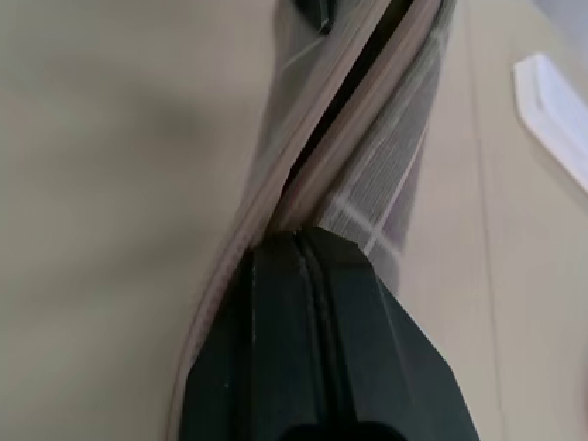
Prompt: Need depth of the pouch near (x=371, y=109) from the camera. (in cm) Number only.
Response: 9.4

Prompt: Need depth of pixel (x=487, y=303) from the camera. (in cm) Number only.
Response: 36.4

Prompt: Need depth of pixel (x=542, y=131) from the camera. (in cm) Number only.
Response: 52.0

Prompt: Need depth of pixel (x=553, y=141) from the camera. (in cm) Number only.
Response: 53.1

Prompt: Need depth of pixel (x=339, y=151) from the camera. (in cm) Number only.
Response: 9.4

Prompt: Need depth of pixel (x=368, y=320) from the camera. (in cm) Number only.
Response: 6.7

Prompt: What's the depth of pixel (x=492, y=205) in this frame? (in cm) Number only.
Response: 41.6

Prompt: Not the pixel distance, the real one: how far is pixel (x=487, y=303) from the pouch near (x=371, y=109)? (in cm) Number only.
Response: 30.1

